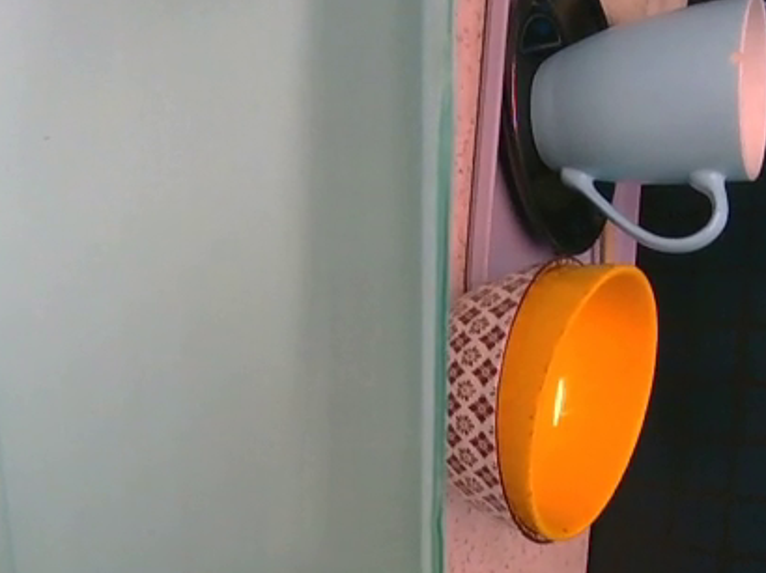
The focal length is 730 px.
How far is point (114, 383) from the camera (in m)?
0.151
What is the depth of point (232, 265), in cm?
13.5
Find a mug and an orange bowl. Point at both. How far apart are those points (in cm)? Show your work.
Mug: at (658, 99), depth ≈ 33.1 cm
Orange bowl: at (580, 359), depth ≈ 32.4 cm
Gap in the image plane ≈ 12.5 cm
Depth gap = 33.1 - 32.4 = 0.7 cm
Distance = √(gap in the image plane² + depth gap²) = √(12.5² + 0.7²) = 12.5 cm
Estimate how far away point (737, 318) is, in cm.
48.2
